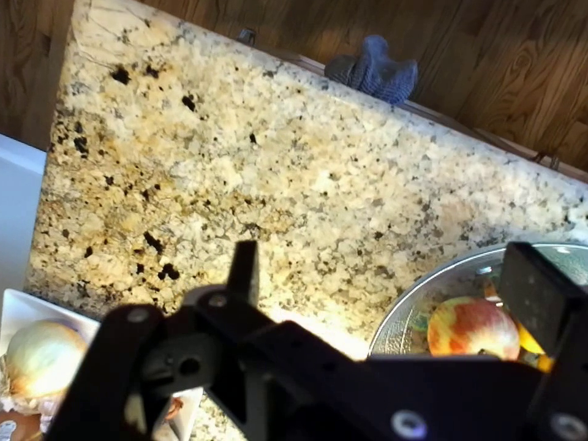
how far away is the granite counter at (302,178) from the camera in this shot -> Approximately 47.9 centimetres.
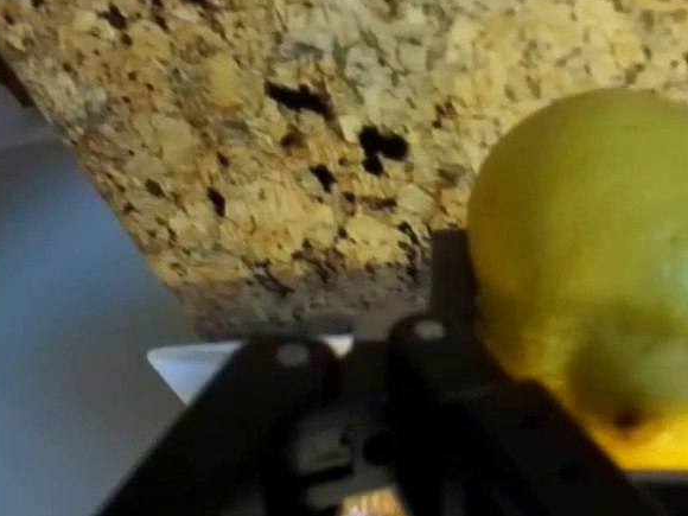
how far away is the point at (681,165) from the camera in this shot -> Approximately 12.7 centimetres.
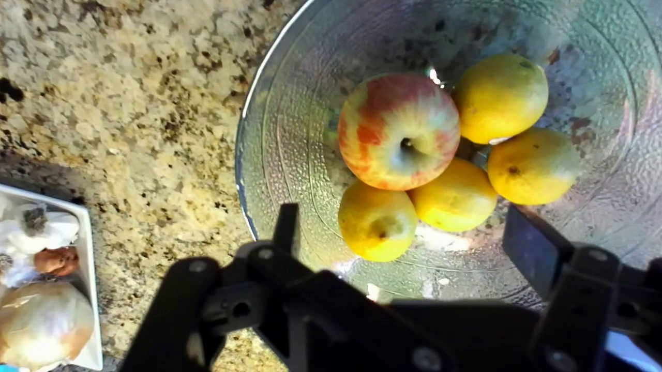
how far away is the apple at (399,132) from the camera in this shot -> Approximately 23.5 centimetres.
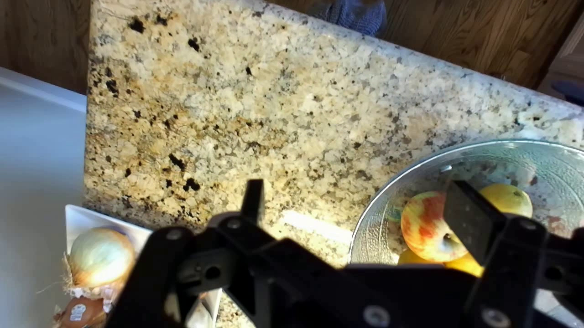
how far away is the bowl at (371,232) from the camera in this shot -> Approximately 41.3 centimetres.
